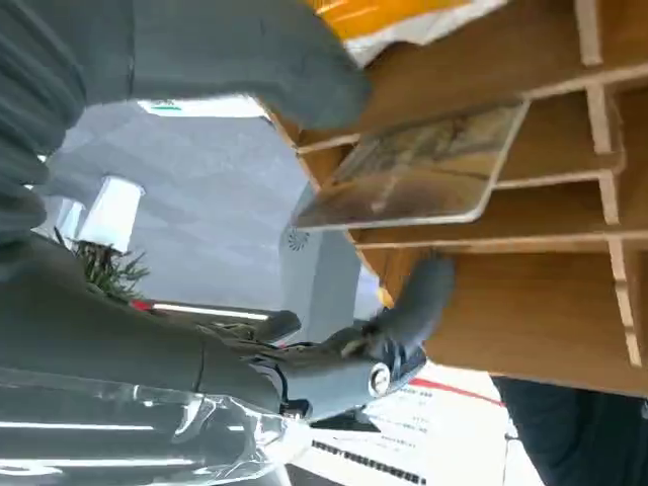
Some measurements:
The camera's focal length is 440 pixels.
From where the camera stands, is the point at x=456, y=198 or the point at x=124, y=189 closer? point at x=456, y=198
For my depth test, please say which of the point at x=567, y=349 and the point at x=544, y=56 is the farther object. point at x=567, y=349
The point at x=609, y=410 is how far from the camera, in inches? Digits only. 24.6
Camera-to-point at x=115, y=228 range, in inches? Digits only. 103.7
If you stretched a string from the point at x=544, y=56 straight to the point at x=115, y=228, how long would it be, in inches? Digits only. 111.6
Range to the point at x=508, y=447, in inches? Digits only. 202.2
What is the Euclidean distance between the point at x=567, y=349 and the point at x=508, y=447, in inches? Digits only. 231.7
